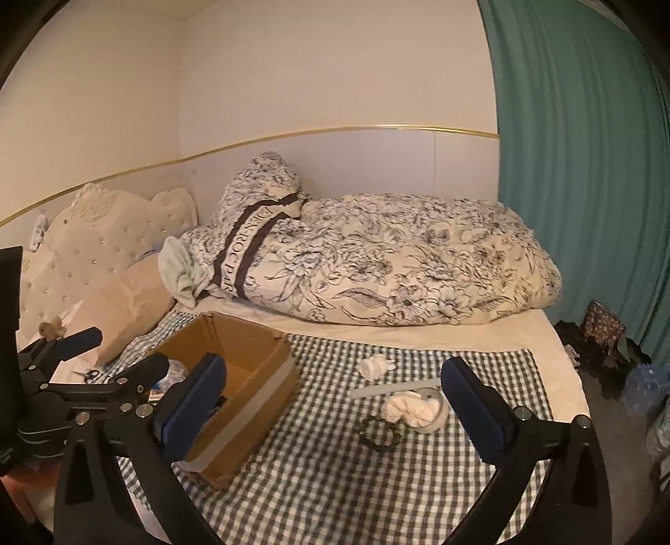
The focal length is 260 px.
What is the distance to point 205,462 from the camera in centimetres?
24.8

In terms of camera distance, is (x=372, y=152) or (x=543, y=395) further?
(x=372, y=152)

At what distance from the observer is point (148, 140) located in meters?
1.250

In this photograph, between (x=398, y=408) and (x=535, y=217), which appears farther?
(x=535, y=217)

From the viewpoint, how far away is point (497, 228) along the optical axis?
71.0 centimetres

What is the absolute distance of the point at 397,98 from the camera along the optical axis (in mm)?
1016

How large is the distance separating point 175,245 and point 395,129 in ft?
3.693

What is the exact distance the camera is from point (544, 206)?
3.297 ft

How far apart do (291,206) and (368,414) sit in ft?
2.572

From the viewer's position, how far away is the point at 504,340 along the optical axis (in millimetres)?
549

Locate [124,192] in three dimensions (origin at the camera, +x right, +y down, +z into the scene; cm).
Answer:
(-130.8, -55.8, 114.5)

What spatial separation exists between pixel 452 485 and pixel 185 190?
211.4 centimetres

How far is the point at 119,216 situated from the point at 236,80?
3.630 feet

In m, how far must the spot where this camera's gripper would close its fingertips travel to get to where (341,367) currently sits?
0.457

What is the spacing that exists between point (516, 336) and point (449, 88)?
1.136 m

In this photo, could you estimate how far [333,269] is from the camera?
68.5 cm

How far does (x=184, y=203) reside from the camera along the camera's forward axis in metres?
1.588

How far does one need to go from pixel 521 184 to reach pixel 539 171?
144mm

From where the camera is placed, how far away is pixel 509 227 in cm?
71.5

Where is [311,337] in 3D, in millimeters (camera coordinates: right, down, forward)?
(-59, 142, 652)

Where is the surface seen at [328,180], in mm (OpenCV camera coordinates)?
(-33, -545, 1323)

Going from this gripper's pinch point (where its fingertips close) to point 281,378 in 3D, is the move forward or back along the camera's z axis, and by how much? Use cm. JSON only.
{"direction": "forward", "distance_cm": 28.6}

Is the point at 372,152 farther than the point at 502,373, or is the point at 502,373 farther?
the point at 372,152

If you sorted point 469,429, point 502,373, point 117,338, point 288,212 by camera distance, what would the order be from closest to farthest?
point 469,429
point 502,373
point 117,338
point 288,212

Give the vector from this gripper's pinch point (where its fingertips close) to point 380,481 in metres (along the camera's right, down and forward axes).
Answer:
(0.069, 0.270, 0.176)

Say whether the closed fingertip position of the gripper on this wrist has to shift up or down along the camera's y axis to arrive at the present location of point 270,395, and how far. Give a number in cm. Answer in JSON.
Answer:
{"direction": "down", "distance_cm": 15.0}

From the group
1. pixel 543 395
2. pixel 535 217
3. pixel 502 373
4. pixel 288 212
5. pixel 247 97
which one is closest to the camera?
pixel 543 395
